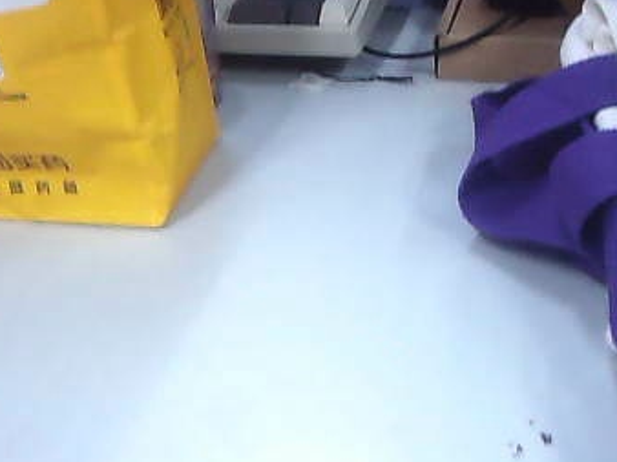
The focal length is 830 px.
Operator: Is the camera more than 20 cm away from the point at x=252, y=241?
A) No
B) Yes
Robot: B
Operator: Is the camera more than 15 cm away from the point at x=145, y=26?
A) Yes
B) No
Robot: A
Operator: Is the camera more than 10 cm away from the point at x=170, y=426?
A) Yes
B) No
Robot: A
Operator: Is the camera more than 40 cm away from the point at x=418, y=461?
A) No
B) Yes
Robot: A
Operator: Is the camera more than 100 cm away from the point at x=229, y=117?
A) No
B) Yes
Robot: A
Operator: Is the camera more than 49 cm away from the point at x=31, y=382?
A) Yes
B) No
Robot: B
